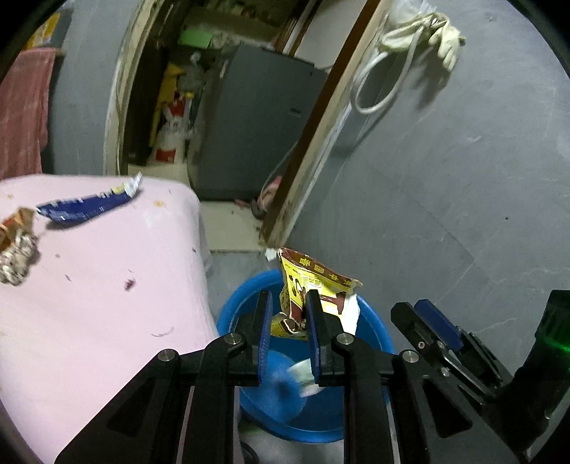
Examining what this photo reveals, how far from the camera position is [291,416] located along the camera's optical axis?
1.193 ft

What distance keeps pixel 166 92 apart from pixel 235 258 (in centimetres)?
117.6

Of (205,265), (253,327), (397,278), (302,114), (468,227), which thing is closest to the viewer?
(253,327)

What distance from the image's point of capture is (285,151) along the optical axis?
43.25 inches

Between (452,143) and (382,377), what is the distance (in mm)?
644

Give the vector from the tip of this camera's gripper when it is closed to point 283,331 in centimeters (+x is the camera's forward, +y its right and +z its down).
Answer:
(-1.3, -0.1, 1.8)

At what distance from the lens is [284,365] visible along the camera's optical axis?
1.533ft

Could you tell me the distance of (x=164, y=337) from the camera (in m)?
0.121

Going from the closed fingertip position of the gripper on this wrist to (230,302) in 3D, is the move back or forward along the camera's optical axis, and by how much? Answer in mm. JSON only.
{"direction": "forward", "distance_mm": 136}

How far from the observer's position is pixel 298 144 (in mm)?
838

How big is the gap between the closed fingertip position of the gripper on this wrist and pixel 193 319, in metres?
0.073

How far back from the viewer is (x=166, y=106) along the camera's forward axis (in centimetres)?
107.4

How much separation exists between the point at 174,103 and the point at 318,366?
5.156ft

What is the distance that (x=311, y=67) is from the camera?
81.4 cm

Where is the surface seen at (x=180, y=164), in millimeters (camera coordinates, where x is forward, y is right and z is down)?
(1351, -747, -538)

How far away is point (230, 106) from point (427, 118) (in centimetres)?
78.3

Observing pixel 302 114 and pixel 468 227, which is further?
pixel 302 114

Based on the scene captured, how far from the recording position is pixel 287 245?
1.036m

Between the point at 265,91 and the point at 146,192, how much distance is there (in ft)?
2.841

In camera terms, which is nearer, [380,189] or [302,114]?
[380,189]

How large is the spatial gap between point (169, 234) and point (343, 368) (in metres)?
0.196

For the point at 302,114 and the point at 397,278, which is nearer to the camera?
the point at 397,278

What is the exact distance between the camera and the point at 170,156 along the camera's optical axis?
127.9cm

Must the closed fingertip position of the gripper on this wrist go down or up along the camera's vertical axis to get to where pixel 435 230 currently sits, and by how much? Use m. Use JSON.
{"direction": "up", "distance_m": 0.062}

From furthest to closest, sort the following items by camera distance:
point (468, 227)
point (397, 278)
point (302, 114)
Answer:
point (302, 114), point (397, 278), point (468, 227)

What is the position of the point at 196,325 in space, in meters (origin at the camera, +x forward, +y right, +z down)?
(0.141, -0.065, 0.062)

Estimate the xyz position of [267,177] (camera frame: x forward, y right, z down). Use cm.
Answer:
(116.9, -10.1, -34.6)
